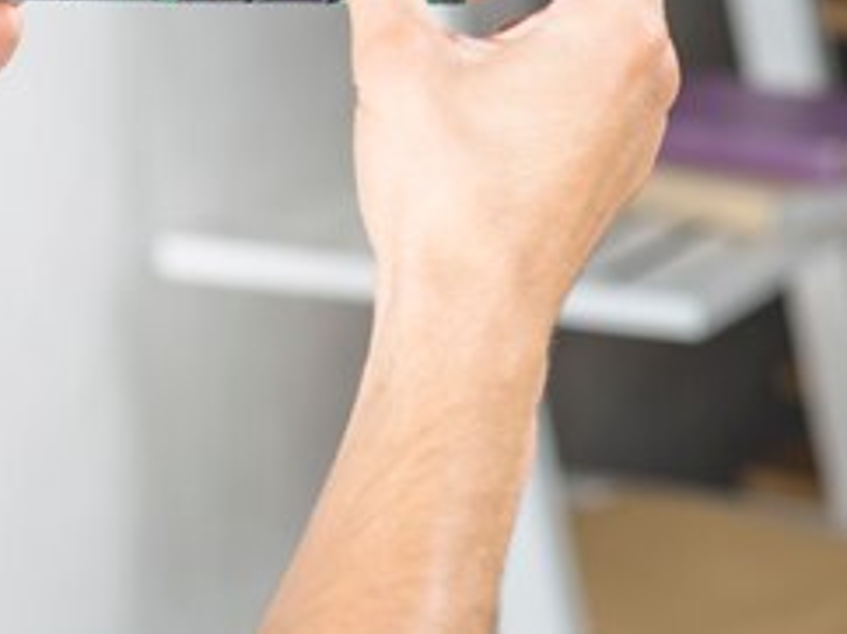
**Question:** Please tell me the depth of the shelf at pixel (603, 295) as seen from the camera. Answer in cm. A rough figure will do. Spell it out.
**Answer:** two hundred ninety-five centimetres

**Question:** Can you tell if the spot at (54, 99) is closer to the camera than the spot at (400, 327)? (Y/N)
**Answer:** N

**Question:** Along the viewing direction, how far away is the spot at (176, 54)? Answer in cm. A rough figure will do. Spell it out.
**Answer:** three hundred fifteen centimetres

**Question:** Work out how far the spot at (141, 390) is from the camera's viewpoint. Answer in cm. A rough figure will do. Spell it out.
**Answer:** three hundred sixteen centimetres

**Question:** Report the point-to-point distance between the spot at (400, 327) and the shelf at pixel (603, 295). Answer in cm. A rough figure will do. Spell it out.
**Answer:** one hundred nineteen centimetres

**Question:** What is the Euclidean distance between the spot at (141, 390) and the spot at (176, 54)? Answer in cm. A rough figure will do. Spell it out.
**Answer:** twenty centimetres

